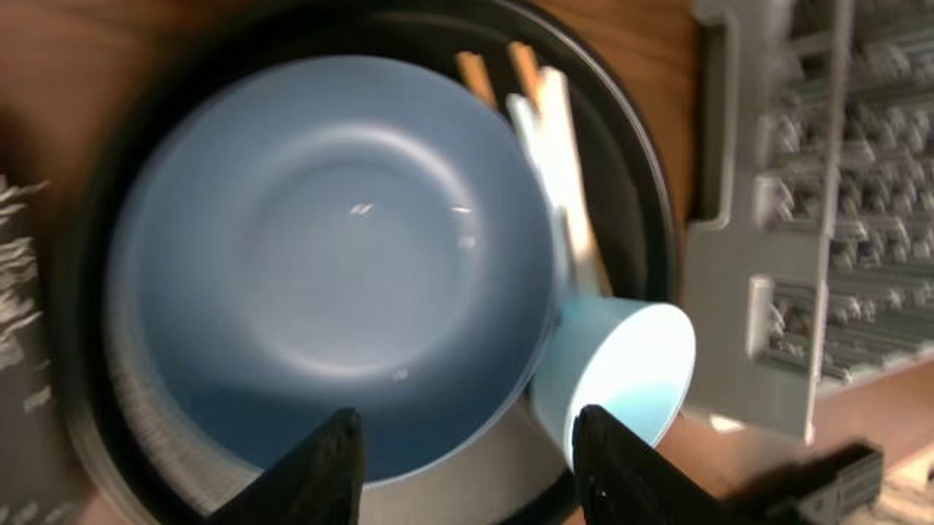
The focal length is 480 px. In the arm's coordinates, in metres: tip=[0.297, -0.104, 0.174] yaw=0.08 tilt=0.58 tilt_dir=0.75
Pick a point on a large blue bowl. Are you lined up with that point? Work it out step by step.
Large blue bowl: at (332, 282)
Spot straight below the gripper: (316, 293)
Gap right in the image: about 0.008 m
Gap up in the image: about 0.005 m
Image right, in the arm's axes = (cos(yaw), sin(yaw)) = (cos(0.08), sin(0.08)) = (0.997, 0.080)
Image up, in the arm's axes = (-sin(yaw), cos(yaw)) = (-0.080, 0.997)
Move = gap right * image right + gap up * image up = 0.008 * (0.997, 0.080) + 0.005 * (-0.080, 0.997) = (0.008, 0.006) m
New position = tip + move = (0.297, -0.104) + (0.008, 0.006) = (0.305, -0.098) m
Length of the move = sqrt(0.008^2 + 0.006^2) = 0.010 m
Lined up (within 0.02 m)? 0.010 < 0.02, so yes
